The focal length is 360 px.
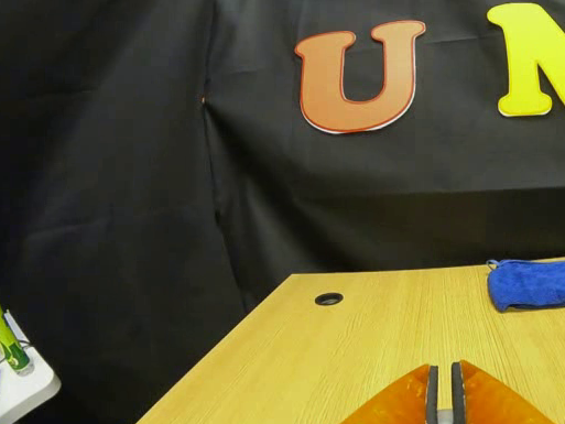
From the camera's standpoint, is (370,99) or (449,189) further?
(370,99)

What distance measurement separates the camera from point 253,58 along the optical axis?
0.826 metres

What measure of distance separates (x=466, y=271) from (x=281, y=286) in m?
0.387

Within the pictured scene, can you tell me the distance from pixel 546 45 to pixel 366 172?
0.490 meters

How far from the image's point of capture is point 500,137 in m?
0.571

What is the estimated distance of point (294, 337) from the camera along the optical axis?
0.506 meters

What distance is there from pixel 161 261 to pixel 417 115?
2.192 ft

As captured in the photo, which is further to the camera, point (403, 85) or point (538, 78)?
point (403, 85)

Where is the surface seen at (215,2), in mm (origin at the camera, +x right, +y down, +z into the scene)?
(-286, -672, 876)

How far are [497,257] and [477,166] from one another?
22.3 centimetres

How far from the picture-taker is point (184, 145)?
32.97 inches

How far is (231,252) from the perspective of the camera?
900 mm

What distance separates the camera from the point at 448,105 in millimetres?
621

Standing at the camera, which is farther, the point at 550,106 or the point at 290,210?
the point at 290,210

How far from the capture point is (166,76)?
31.21 inches

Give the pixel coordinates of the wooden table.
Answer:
(362,337)

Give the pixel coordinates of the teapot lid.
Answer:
(443, 423)

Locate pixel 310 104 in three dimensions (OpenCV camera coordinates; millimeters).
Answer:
(47, -272, 767)

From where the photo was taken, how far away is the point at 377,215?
722mm
